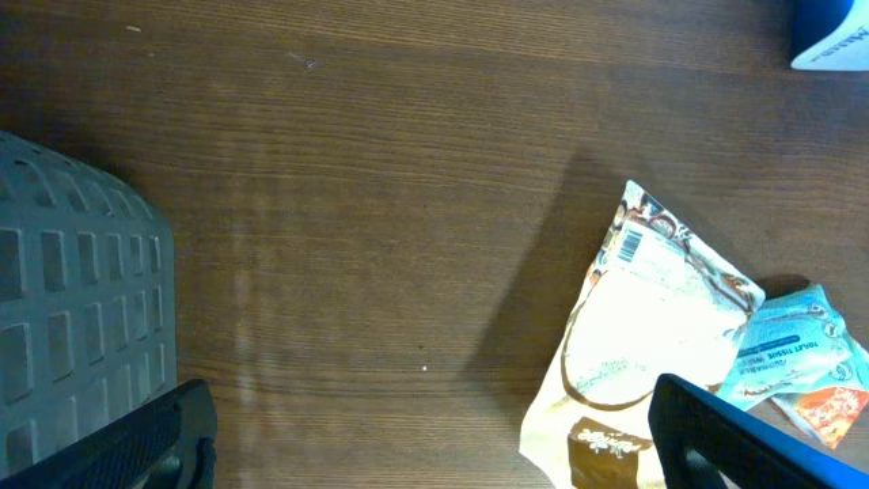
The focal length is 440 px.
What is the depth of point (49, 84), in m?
0.312
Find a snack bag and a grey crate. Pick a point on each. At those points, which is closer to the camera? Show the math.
Snack bag: pixel (668, 303), depth ≈ 31.5 cm
Grey crate: pixel (86, 237), depth ≈ 21.4 cm
Compare the depths: 21.4 < 31.5
Answer: grey crate
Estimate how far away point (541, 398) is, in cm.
30.6
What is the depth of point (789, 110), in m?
0.356
